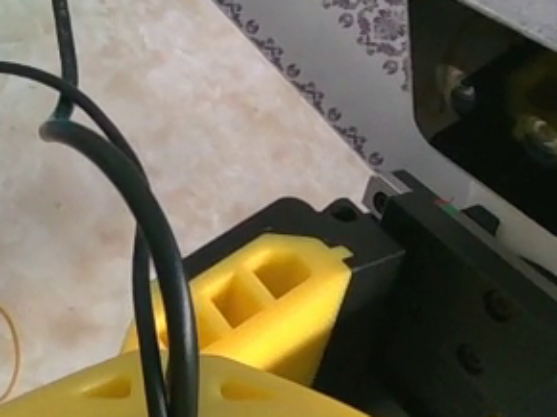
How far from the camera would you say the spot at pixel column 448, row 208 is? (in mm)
175 mm.
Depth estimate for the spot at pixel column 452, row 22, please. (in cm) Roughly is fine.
13 cm.
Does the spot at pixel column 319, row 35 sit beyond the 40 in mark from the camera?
No.
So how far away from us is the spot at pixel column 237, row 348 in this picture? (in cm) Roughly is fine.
Roughly 14 cm from the viewpoint.
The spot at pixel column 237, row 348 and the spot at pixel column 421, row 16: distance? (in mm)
I get 68 mm.
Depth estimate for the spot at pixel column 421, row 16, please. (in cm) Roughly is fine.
Somewhere near 13 cm.
